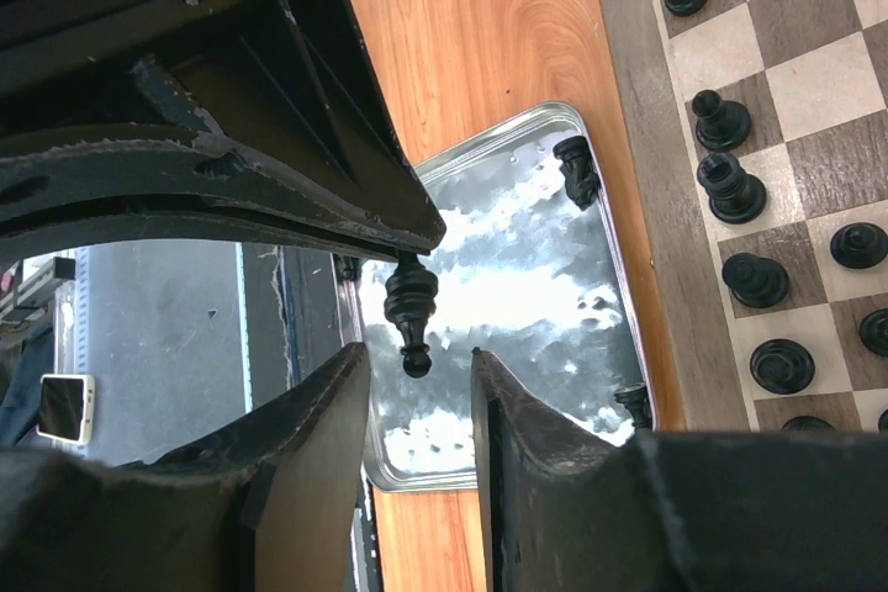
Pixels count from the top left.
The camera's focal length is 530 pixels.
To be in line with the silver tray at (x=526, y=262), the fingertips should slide 5.2 cm to the right.
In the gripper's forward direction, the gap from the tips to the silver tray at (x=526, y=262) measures 11.1 cm.
